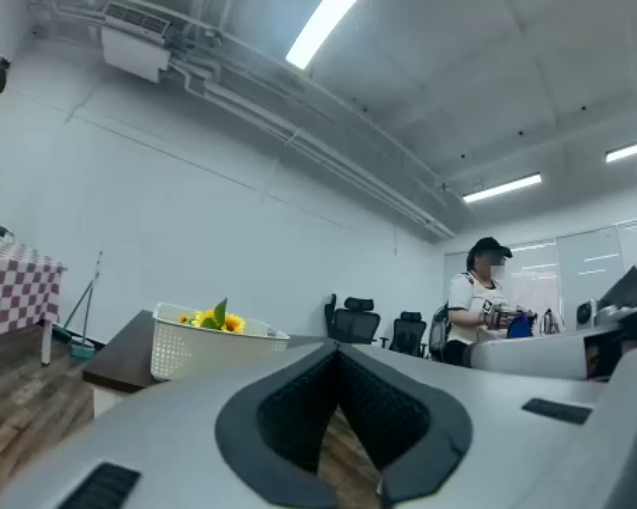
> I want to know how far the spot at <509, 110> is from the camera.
Seen from the camera, the spot at <509, 110> lies at a depth of 1.76 meters.
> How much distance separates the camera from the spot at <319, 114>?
The camera is separated from the spot at <319, 114> by 2.23 meters.
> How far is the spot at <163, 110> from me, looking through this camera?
The spot at <163, 110> lies at roughly 1.82 meters from the camera.
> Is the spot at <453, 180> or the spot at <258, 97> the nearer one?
Between the spot at <453, 180> and the spot at <258, 97>, the one more in the foreground is the spot at <258, 97>.
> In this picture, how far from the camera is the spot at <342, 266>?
Along the camera's viewing axis, the spot at <342, 266> is 2.86 meters out.
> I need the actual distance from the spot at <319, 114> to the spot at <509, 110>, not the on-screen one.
Going straight from the spot at <319, 114> to the spot at <509, 110> covers 2.57 meters.
